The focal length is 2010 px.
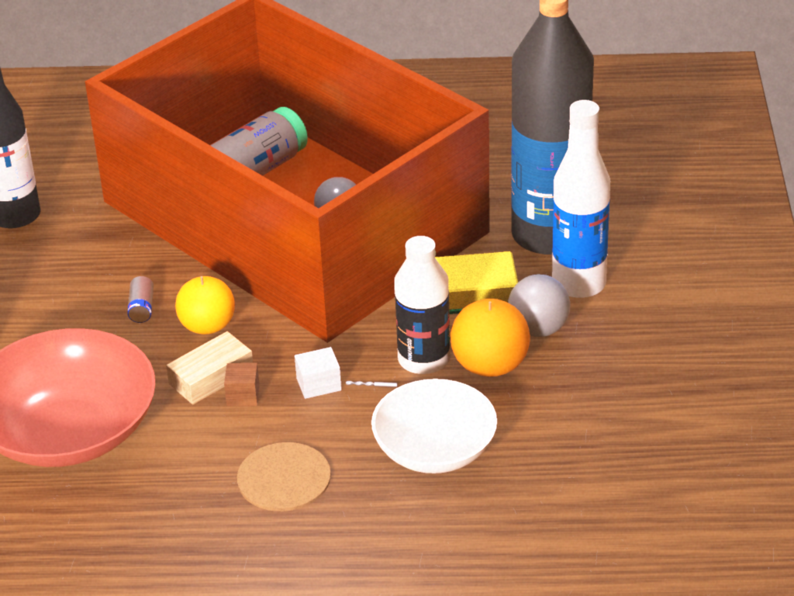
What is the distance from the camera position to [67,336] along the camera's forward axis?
2115 mm

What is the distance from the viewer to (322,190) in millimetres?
2203

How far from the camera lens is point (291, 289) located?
7.105 feet

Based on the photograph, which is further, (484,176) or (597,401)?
(484,176)

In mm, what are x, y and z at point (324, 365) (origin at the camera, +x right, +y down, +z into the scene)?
(-76, 70, 2089)

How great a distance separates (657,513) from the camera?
76.94 inches

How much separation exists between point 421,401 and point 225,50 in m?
0.573

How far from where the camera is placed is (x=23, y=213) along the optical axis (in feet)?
7.656

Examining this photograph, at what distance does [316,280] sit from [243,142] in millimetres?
298

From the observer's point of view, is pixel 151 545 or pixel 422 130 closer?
pixel 151 545

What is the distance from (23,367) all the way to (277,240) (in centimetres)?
29.9

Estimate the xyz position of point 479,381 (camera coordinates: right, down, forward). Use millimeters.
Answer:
(87, 88, 2110)

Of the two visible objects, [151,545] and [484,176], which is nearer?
[151,545]

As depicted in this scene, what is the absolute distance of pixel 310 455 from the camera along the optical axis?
2026mm

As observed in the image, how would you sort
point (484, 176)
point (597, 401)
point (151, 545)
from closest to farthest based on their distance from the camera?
point (151, 545) → point (597, 401) → point (484, 176)

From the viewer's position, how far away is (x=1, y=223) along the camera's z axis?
2.339m

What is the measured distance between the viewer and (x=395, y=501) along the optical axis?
77.89 inches

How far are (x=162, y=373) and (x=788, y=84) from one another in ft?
6.921

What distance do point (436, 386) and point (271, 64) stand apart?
565 mm

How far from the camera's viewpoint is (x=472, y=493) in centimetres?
198.3

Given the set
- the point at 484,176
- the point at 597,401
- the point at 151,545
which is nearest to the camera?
the point at 151,545

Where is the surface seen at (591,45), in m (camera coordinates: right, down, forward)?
(0.392, -0.510, 4.051)

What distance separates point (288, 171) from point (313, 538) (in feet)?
1.969
